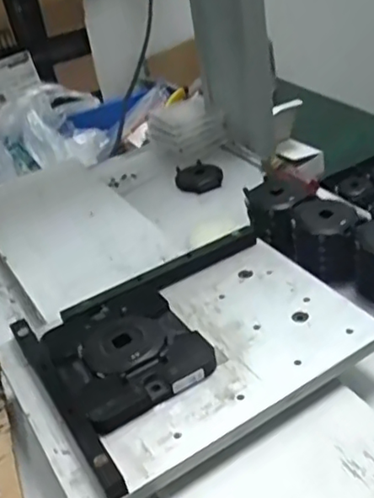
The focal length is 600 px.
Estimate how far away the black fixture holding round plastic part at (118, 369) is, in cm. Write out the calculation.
Endpoints: (76, 404), (201, 335)
Actual size ≈ 8.5 cm
Apparent size = √((201 - 76)² + (404 - 335)²) = 143 px
Depth = focal length × actual size / apparent size = 600 × 8.5 / 143 = 35.7 cm
